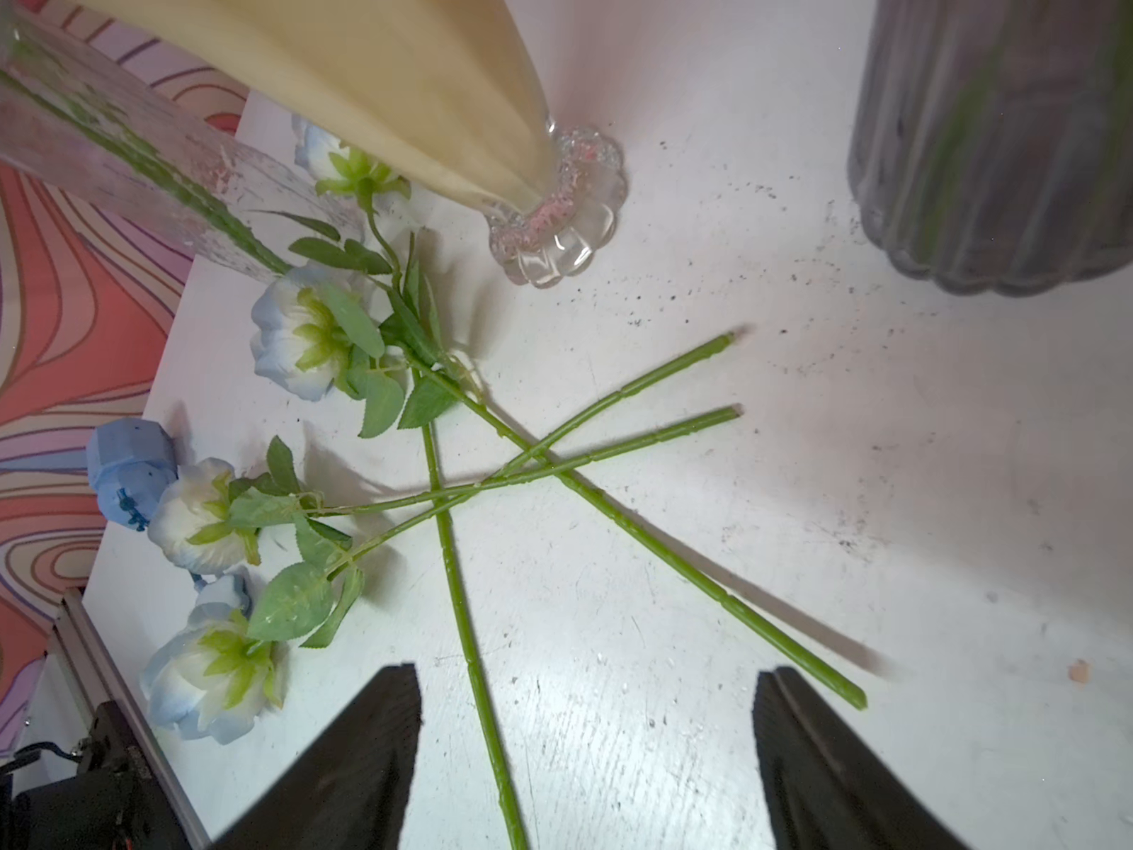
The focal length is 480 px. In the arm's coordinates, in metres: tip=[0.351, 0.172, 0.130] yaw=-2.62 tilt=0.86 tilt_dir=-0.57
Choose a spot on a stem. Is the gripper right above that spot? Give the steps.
Stem: pixel (508, 798)
Where the gripper would land: (736, 628)
Error right in the picture ≈ -0.118 m
Error up in the picture ≈ -0.080 m
Picture right, in the arm's axes = (cos(yaw), sin(yaw)) = (cos(-2.62), sin(-2.62)) = (-0.867, -0.498)
Picture up, in the arm's axes = (-sin(yaw), cos(yaw)) = (0.498, -0.867)
Move = error right · picture right + error up · picture up = -0.118 · (-0.867, -0.498) + (-0.080) · (0.498, -0.867) = (0.062, 0.128) m
New position = tip + move = (0.351, 0.172) + (0.062, 0.128) = (0.413, 0.300) m
Length of the move = √(0.062² + 0.128²) = 0.142 m
Lined up (within 0.02 m)? 0.142 ≥ 0.02, so no
